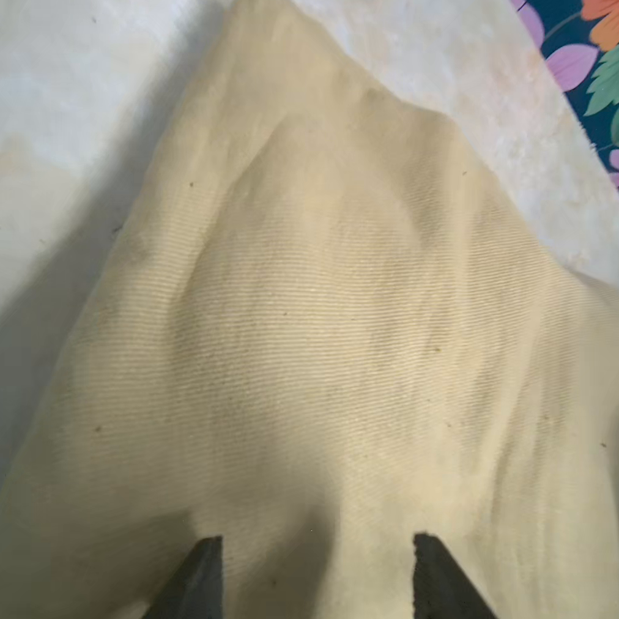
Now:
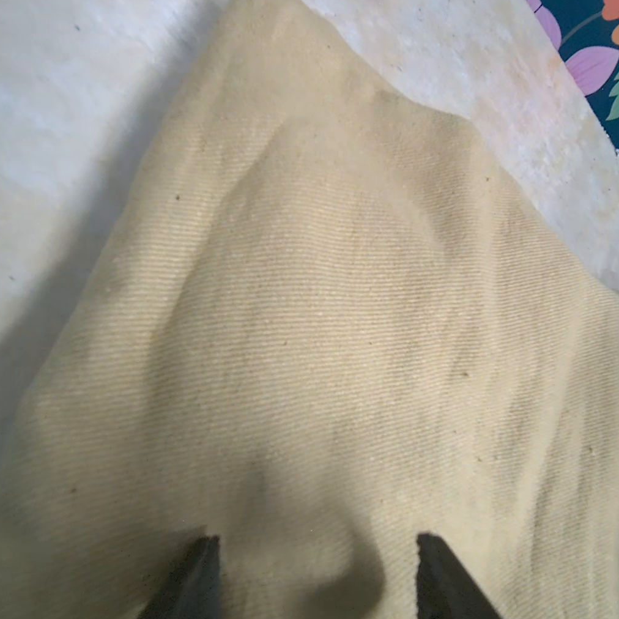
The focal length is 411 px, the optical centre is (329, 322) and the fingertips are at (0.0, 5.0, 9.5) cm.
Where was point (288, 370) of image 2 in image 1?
[289, 337]
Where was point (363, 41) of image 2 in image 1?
[353, 36]
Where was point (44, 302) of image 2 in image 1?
[68, 262]
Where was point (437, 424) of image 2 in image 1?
[413, 393]
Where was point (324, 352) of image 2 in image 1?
[317, 324]
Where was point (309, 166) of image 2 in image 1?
[304, 159]
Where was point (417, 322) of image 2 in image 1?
[395, 302]
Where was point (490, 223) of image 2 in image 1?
[464, 215]
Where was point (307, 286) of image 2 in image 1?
[303, 265]
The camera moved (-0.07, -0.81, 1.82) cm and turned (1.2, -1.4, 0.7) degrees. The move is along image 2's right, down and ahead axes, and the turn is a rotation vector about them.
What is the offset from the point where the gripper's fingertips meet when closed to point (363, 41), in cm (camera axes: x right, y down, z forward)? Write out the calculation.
Match in image 1: (353, 36)
Lens distortion: small
With the camera's turn undone = (353, 36) rotated by (-1.2, 1.4, -0.7) degrees = (359, 48)
Parallax in y = 48 - 41 = 7 px, too small to triangulate
Depth ≈ 19.9 cm
Right of the camera ≈ 1.7 cm
Down from the camera ≈ -12.8 cm
Offset = (right, down, depth) - fingertips = (1.7, -12.8, 19.9) - (0.0, 5.0, 9.5) = (1.7, -17.8, 10.4) cm
Would the fingertips close on that exact spot? no
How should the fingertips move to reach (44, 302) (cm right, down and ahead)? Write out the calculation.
Match in image 1: (68, 262)
Lens distortion: small
With the camera's turn undone = (68, 262) rotated by (-1.2, 1.4, -0.7) degrees = (82, 275)
Parallax in x = 82 - 44 = 38 px
Pixels from centre = 82 - 329 = -247 px
Depth = (focal length * move right - pixels from centre * move ahead) / parallax = (411 * (-0.07) - (-247) * 1.82) / 38 = (-28.77 - (-449.54)) / 38 = 420.77 / 38 = 11.1 cm
Right of the camera = (x - centre x) * depth / focal length = (44 - 329) * 11.1 / 411 = -7.7 cm
Down from the camera = (y - centre y) * depth / focal length = (302 - 322) * 11.1 / 411 = -0.5 cm
Offset = (right, down, depth) - fingertips = (-7.7, -0.5, 11.1) - (0.0, 5.0, 9.5) = (-7.7, -5.5, 1.6) cm
Would the fingertips close on that exact spot? no
